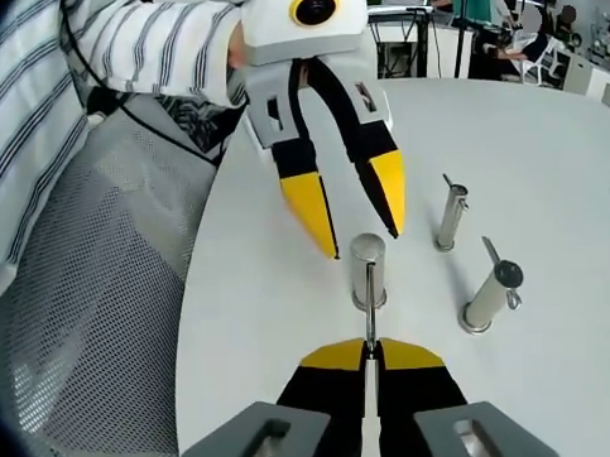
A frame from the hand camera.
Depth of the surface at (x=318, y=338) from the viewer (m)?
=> 0.180 meters
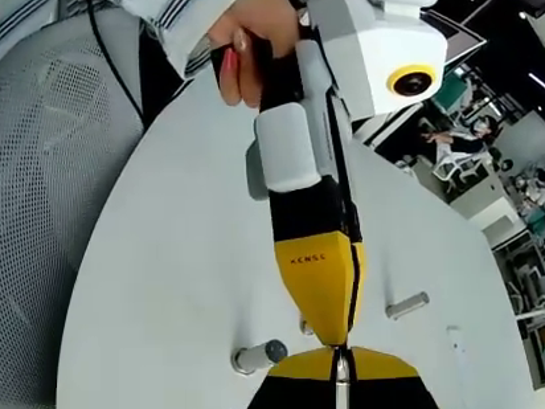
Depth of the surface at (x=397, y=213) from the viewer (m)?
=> 0.559 meters
